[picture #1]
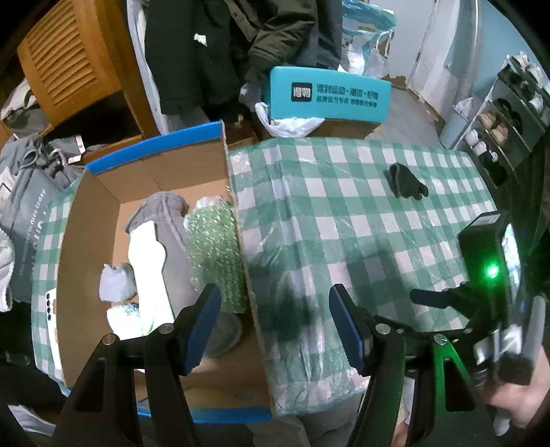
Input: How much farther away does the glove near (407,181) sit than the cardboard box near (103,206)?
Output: 2 in
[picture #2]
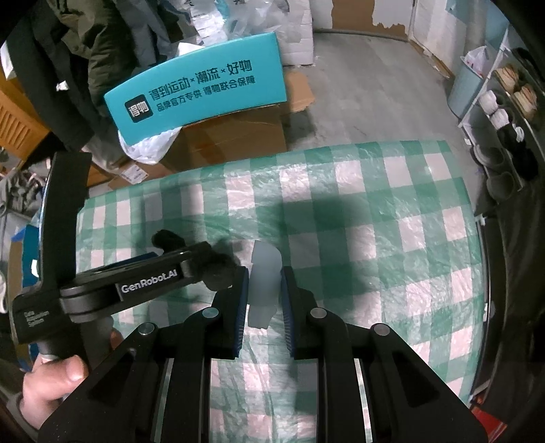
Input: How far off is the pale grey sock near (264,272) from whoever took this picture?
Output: 5 in
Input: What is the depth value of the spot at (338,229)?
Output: 8 in
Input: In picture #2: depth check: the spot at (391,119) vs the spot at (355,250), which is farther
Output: the spot at (391,119)
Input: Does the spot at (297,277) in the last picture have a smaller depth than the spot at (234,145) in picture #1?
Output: yep
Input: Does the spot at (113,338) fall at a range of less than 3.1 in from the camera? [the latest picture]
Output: nope
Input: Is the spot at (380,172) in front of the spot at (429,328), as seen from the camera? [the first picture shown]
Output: nope
